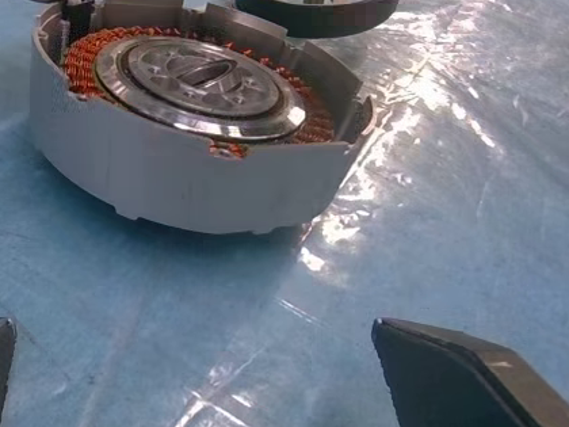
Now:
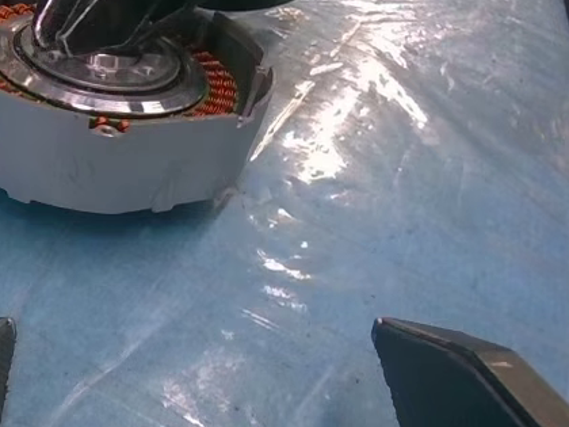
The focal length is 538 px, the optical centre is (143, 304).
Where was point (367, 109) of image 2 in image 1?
[445, 139]
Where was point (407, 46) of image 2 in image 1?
[478, 77]
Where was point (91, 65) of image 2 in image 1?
[196, 88]
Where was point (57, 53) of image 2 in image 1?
[164, 76]
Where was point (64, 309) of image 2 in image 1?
[174, 324]
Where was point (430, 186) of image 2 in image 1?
[512, 219]
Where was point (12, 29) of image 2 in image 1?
[118, 51]
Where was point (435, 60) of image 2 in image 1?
[507, 92]
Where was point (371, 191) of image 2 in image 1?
[455, 222]
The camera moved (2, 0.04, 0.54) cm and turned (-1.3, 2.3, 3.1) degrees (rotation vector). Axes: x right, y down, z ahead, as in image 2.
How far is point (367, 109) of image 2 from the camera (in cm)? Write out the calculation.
In image 1: (445, 139)
Lens distortion: small
Without the rotation = (445, 139) rotated by (1.3, -2.3, -3.1) degrees = (410, 114)
Shift in x = 410 - 367 = 43 px
Pixels from centre = 410 - 143 = 267 px
Depth = (focal length × move right - pixels from centre × move ahead) / shift = (538 × 2 - 267 × 0.54) / 43 = (1076 - 144.18) / 43 = 931.82 / 43 = 21.7 cm
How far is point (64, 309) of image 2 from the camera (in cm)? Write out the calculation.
In image 1: (174, 324)
Lens distortion: small
Without the rotation = (174, 324) rotated by (1.3, -2.3, -3.1) degrees = (153, 311)
Shift in x = 153 - 64 = 89 px
Pixels from centre = 153 - 143 = 10 px
Depth = (focal length × move right - pixels from centre × move ahead) / shift = (538 × 2 - 10 × 0.54) / 89 = (1076 - 5.4) / 89 = 1070.6 / 89 = 12.0 cm
